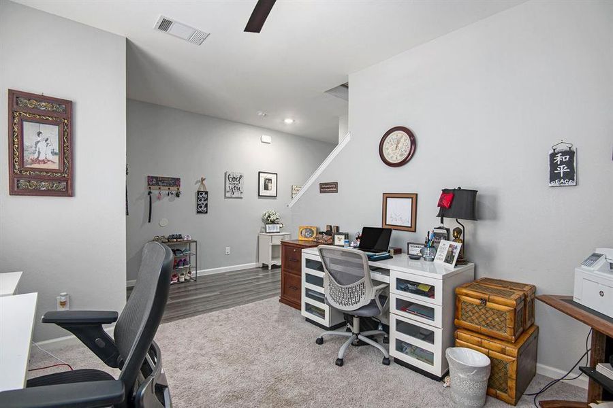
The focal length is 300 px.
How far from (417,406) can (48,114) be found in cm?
362

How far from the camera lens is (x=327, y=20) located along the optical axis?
2.58 m

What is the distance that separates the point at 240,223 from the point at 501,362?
4676mm

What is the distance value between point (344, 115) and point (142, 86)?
3089mm

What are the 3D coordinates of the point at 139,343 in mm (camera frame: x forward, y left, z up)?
(878, 493, -415)

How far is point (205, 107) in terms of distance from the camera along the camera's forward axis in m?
4.88

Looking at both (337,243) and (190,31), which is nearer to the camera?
(190,31)

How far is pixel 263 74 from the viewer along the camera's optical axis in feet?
11.9

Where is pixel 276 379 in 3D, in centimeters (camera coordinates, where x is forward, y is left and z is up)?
(216, 22, -128)

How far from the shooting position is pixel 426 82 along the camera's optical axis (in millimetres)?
2887

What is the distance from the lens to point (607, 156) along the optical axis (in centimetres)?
197

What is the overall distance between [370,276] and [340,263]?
27 centimetres

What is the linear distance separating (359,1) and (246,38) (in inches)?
44.1

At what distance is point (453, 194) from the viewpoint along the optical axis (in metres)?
2.44

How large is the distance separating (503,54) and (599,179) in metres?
1.19

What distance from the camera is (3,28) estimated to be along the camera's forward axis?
2371 millimetres

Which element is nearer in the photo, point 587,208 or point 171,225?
point 587,208

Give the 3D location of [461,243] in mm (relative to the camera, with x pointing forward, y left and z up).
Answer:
(2422, -1266, -320)

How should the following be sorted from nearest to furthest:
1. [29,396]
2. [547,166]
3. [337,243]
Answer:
1. [29,396]
2. [547,166]
3. [337,243]

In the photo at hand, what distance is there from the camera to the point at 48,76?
255cm

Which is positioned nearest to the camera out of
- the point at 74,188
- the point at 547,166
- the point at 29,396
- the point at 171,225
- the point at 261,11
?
the point at 29,396

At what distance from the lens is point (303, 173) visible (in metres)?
6.88
